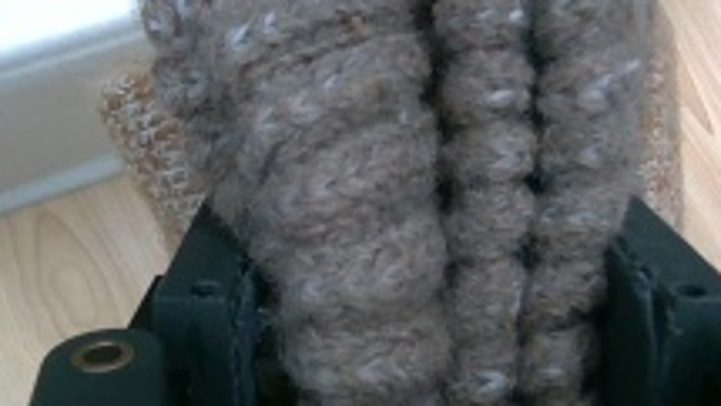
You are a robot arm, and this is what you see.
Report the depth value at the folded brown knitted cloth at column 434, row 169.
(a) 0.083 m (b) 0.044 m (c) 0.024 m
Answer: a
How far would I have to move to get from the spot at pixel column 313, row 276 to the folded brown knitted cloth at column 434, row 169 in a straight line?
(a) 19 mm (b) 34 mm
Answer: a
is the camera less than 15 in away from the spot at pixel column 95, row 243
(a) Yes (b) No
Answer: a
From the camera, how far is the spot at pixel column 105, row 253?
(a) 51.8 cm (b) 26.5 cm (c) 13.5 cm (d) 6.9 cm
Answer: b
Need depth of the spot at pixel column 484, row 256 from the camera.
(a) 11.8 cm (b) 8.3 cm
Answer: b
